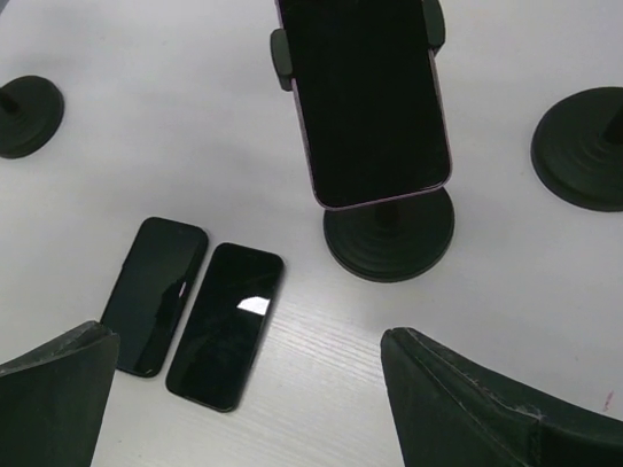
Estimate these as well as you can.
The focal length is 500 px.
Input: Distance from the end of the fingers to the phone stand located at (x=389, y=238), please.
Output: 12.0 inches
